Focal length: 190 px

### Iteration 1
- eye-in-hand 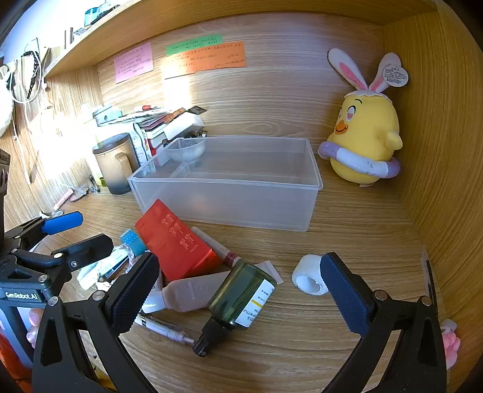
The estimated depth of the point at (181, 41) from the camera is 324mm.

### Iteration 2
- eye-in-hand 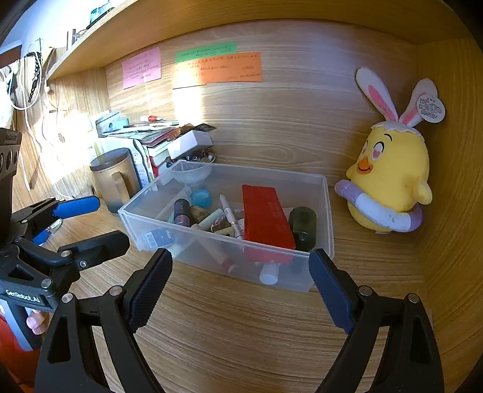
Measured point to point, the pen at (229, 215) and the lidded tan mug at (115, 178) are 205mm apart.
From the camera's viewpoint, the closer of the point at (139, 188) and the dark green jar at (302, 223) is the dark green jar at (302, 223).
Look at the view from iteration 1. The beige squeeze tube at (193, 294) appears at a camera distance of 161mm.
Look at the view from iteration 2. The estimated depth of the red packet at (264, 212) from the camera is 239mm.
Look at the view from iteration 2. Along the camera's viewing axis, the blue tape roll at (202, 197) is 334mm out.
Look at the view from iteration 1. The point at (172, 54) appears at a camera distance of 348mm.
